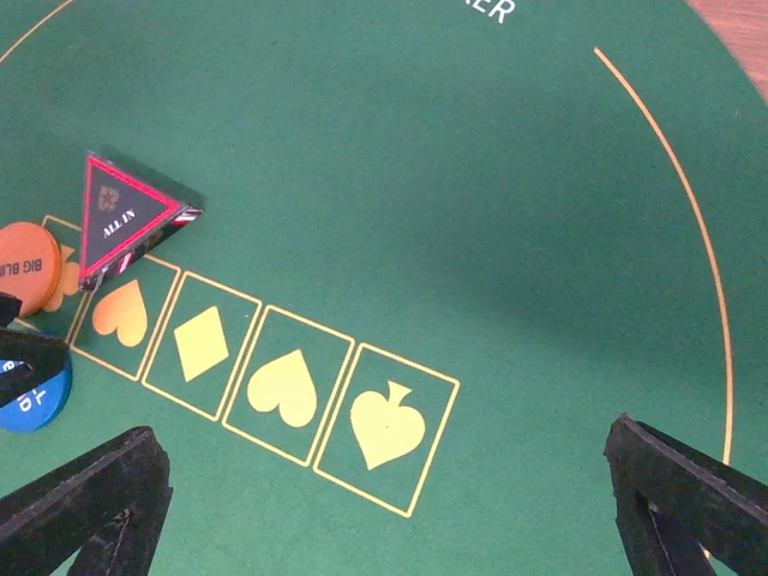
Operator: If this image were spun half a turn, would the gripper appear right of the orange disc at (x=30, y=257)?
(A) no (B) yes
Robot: A
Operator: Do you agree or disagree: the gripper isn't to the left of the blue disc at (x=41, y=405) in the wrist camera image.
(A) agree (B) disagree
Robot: A
